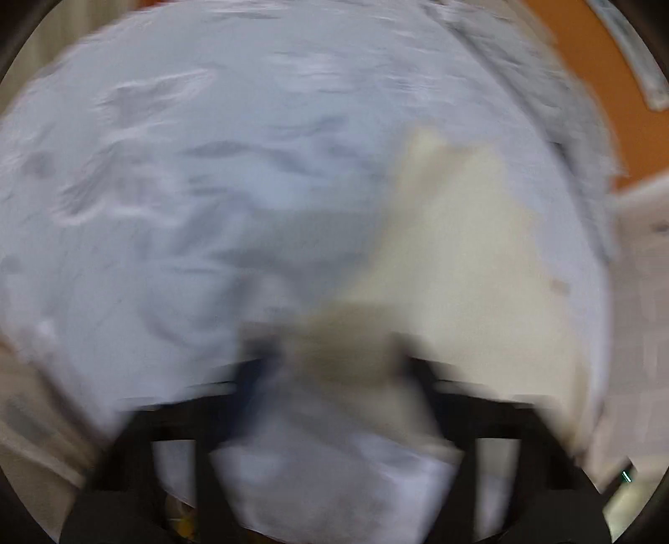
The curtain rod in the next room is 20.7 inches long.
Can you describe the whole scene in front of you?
I see a blurry view of a surface covered with a pale, bluish-white patterned fabric, with a cream piece of cloth lying on it. My two dark gripper fingers are at the bottom of the view. There is an orange-brown area at the top right and a light grey area along the right side.
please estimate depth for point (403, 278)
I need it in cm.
15.5 centimetres
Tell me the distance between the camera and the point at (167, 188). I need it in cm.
10.8 centimetres
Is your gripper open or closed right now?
My gripper is open, with its two fingers apart.
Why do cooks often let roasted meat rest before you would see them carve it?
Resting helps the meat hold on to its juices when it is cut.
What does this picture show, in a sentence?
It shows a cream cloth lying on a pale patterned fabric, with my dark gripper fingers in front of it.
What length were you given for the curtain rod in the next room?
The curtain rod is 20.7 inches long.
